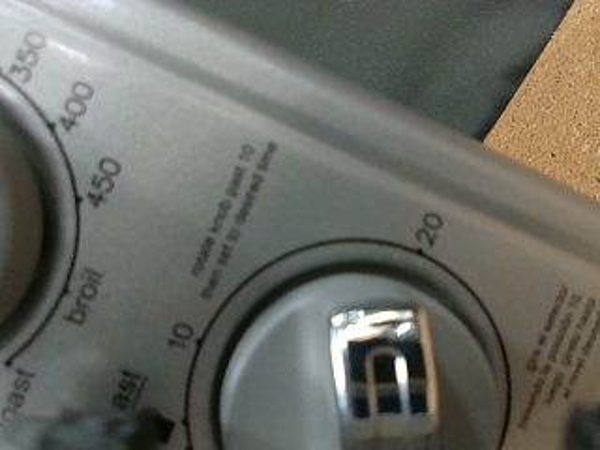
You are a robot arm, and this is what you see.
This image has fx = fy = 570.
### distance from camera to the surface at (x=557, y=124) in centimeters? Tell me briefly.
26.7 centimeters or so.

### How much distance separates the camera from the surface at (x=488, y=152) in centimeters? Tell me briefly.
Close to 7.8 centimeters.

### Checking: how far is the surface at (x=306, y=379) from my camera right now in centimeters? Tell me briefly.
Roughly 6.9 centimeters.

